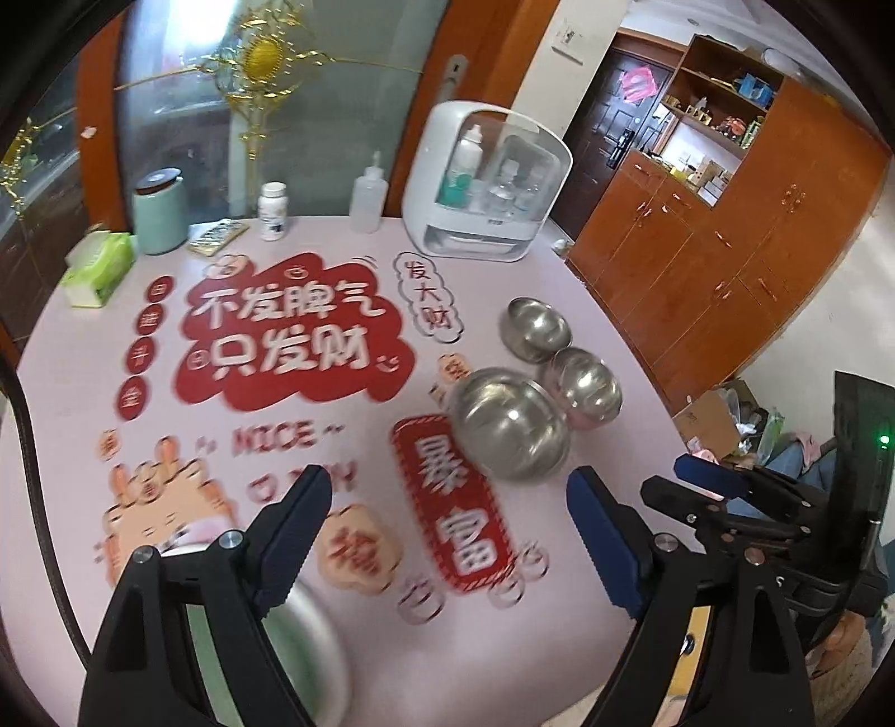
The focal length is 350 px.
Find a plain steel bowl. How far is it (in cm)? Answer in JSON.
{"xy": [508, 425], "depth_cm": 44.2}
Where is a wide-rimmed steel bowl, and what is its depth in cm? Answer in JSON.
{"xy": [582, 385], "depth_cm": 47.2}
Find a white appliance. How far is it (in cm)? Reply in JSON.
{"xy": [495, 220], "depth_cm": 56.9}
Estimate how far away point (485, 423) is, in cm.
42.9
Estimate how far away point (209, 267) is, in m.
0.451
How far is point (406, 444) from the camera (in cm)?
38.7
